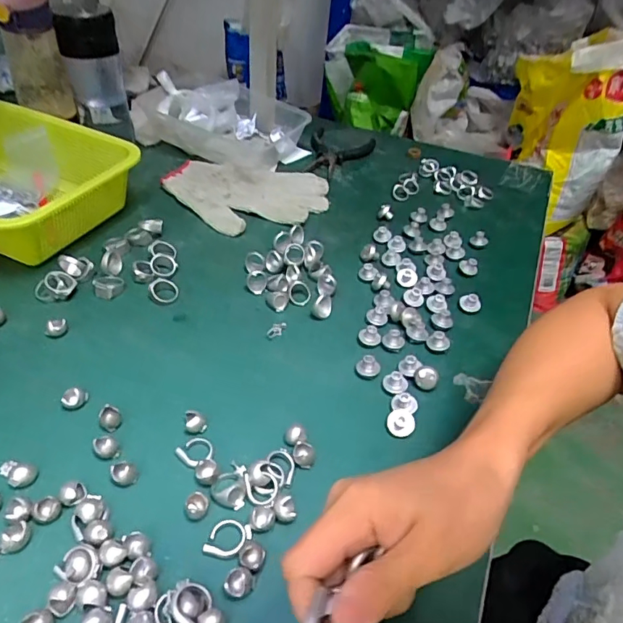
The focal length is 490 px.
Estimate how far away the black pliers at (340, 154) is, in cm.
72.3
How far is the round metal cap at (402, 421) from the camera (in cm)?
38.5
